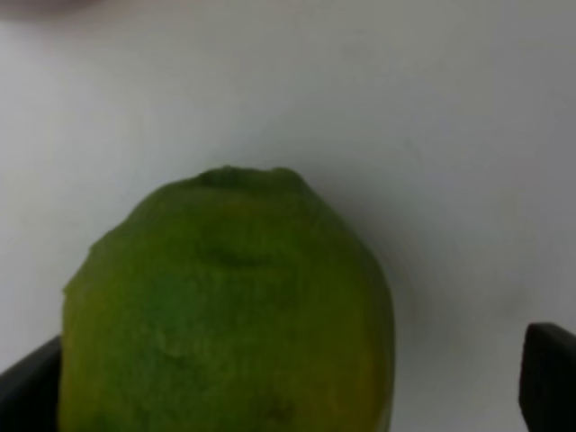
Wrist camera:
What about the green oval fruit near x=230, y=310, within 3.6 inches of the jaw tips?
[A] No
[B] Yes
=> [B] Yes
